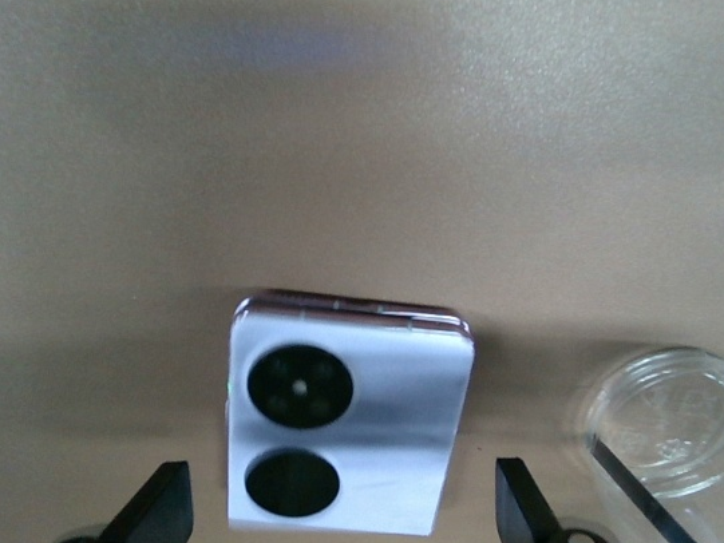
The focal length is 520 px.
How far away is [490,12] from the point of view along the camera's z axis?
0.430 ft

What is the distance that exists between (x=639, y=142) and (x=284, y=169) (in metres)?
0.10

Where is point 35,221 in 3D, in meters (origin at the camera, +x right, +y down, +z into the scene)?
(-0.096, -0.015, 0.155)

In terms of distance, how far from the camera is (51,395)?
17.8cm

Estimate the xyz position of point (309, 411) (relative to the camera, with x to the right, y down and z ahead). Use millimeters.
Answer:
(-16, 43, 161)

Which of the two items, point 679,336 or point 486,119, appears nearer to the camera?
point 486,119

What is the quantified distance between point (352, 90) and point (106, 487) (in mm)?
168

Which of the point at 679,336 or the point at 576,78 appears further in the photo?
the point at 679,336

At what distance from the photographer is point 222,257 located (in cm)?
15.8

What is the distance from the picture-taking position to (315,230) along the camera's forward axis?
6.07 inches

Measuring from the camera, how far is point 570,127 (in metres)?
0.14

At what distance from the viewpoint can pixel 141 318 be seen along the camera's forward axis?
16.7 cm

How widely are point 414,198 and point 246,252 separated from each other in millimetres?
52

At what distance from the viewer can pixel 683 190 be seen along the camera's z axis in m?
0.15

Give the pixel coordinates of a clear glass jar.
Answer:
[677, 425]

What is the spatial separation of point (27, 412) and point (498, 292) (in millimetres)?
166

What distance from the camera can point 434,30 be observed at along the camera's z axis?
0.13 metres
